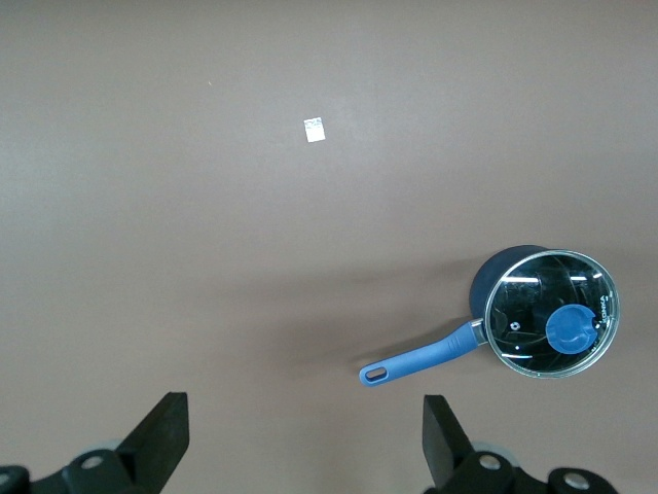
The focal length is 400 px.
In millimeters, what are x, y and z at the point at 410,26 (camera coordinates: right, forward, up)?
(106, 534, 304)

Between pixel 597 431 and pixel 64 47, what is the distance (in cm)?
97.0

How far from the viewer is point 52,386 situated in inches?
24.68

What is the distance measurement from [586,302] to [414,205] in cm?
25.3

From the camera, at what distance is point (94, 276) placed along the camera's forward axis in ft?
1.962

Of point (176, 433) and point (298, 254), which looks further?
point (298, 254)

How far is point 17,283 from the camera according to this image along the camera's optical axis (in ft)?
1.976

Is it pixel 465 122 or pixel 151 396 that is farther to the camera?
pixel 151 396

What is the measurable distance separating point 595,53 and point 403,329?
0.463 meters

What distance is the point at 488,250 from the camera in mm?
578

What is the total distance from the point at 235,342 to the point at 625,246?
591 mm

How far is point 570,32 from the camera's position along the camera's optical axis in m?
0.530

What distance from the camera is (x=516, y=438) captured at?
62.1 cm

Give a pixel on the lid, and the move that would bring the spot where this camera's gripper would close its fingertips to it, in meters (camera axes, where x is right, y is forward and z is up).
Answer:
(524,309), offset (0.256, 0.341, -0.011)

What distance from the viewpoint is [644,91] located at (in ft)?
1.767

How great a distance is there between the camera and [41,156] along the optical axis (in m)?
0.572

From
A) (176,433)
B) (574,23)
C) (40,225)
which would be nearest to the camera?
(176,433)

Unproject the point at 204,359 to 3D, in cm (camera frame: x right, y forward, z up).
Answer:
(-19.8, 61.4, -16.7)

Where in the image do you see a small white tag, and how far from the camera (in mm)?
(315, 127), 557 mm
